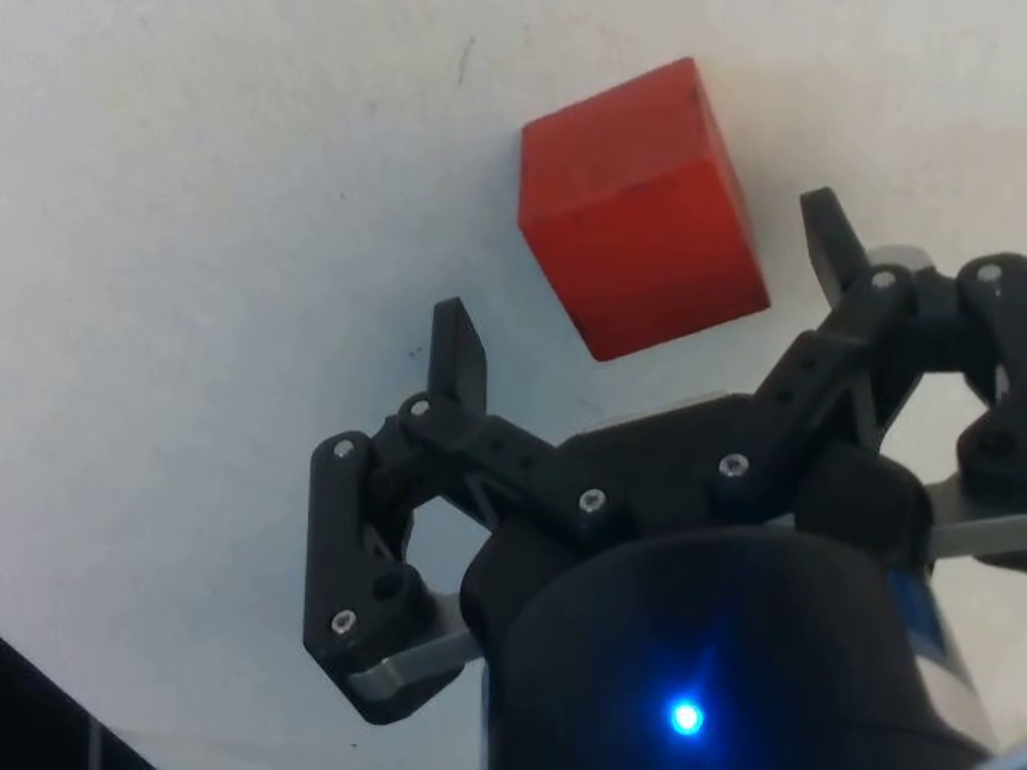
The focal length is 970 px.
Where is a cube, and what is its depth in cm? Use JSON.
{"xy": [641, 210], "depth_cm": 22.9}
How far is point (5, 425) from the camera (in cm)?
36.1
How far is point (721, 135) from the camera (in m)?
0.266
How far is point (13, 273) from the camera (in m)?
0.313
